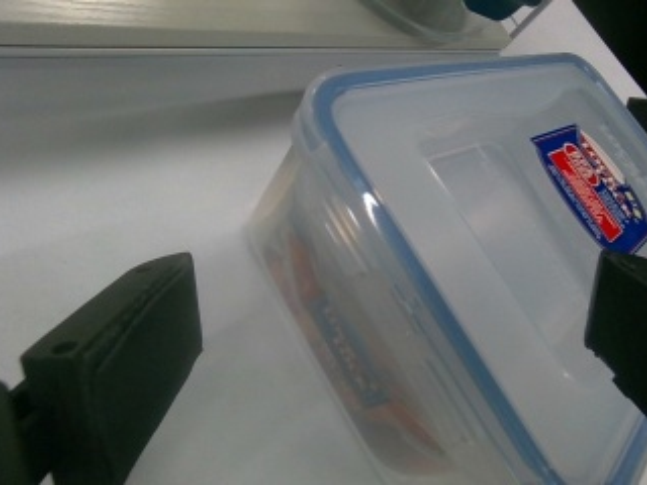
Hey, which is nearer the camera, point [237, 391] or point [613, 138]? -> Point [237, 391].
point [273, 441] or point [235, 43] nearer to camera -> Point [273, 441].
